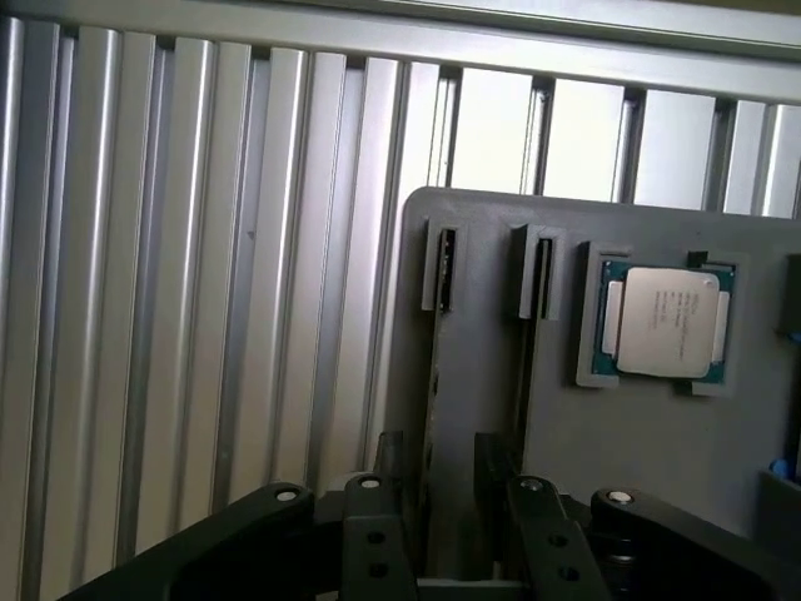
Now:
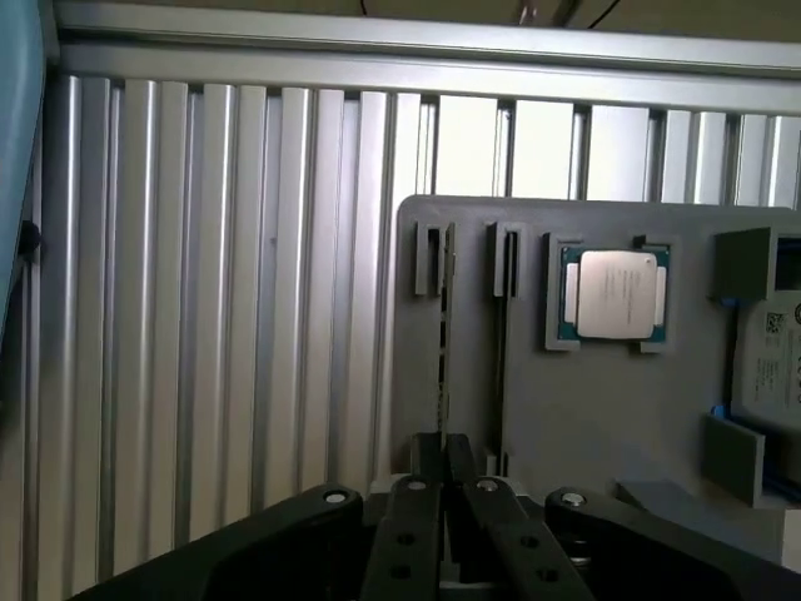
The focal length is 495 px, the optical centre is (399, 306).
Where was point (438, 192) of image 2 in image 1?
[455, 184]
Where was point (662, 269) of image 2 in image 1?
[725, 294]
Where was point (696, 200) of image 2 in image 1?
[766, 211]
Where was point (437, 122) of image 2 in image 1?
[457, 99]
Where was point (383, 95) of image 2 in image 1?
[394, 64]
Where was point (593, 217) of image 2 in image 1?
[643, 225]
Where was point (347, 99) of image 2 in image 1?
[349, 66]
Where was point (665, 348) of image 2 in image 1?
[721, 391]
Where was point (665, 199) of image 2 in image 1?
[728, 207]
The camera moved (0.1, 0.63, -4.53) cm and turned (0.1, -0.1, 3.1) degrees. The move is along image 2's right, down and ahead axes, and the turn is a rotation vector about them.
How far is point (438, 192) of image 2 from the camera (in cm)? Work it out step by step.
Same point in image 1: (455, 184)
Lens distortion: small
Corrected for the turn = (455, 184) rotated by (-0.1, 0.1, -3.1) degrees = (449, 182)
Shift in x = 449 - 438 = 11 px
Pixels from centre = 449 - 399 = 50 px
Depth = (focal length * move right - pixels from centre * move ahead) / shift = (495 * 0.1 - 50 * (-4.53)) / 11 = (49.5 - (-226.5)) / 11 = 276 / 11 = 25.1 cm
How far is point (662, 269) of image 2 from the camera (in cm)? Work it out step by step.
Same point in image 1: (725, 294)
Lens distortion: small
Corrected for the turn = (725, 294) rotated by (-0.1, 0.1, -3.1) degrees = (725, 277)
Shift in x = 725 - 662 = 63 px
Pixels from centre = 725 - 399 = 326 px
Depth = (focal length * move right - pixels from centre * move ahead) / shift = (495 * 0.1 - 326 * (-4.53)) / 63 = (49.5 - (-1476.78)) / 63 = 1526.28 / 63 = 24.2 cm
